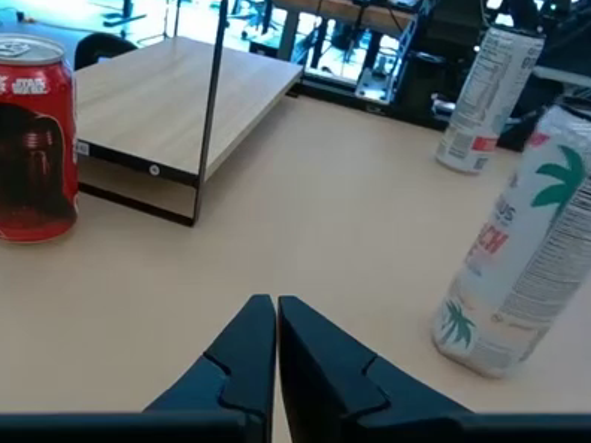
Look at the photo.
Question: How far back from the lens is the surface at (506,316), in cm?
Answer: 28.7 cm

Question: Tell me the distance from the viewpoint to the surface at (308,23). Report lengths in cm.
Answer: 243.4 cm

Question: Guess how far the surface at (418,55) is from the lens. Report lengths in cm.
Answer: 67.3 cm

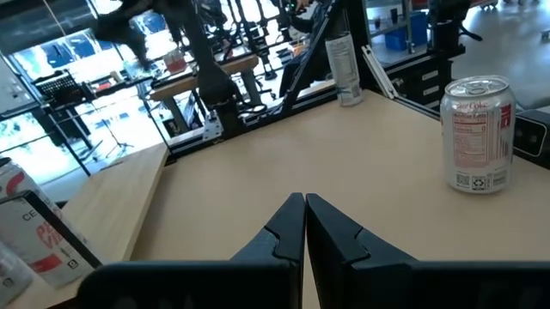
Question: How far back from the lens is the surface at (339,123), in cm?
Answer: 60.3 cm

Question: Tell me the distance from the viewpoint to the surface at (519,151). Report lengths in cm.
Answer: 35.7 cm

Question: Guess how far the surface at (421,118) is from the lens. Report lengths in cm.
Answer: 51.7 cm

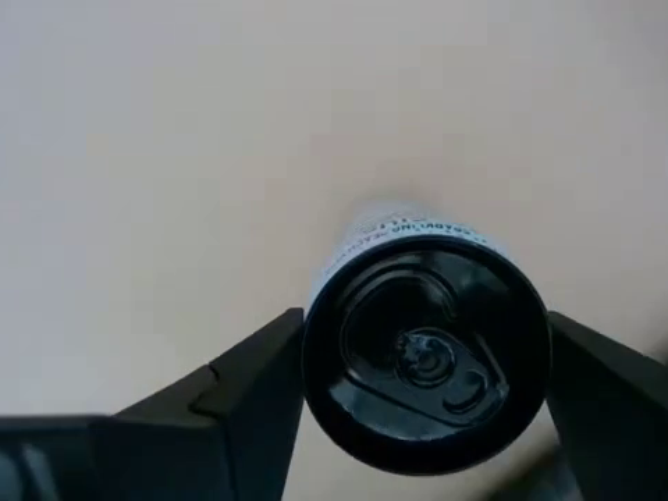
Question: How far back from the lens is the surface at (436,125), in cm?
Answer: 21.4 cm

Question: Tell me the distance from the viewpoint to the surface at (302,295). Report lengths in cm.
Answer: 23.2 cm

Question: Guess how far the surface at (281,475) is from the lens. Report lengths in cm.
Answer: 8.8 cm

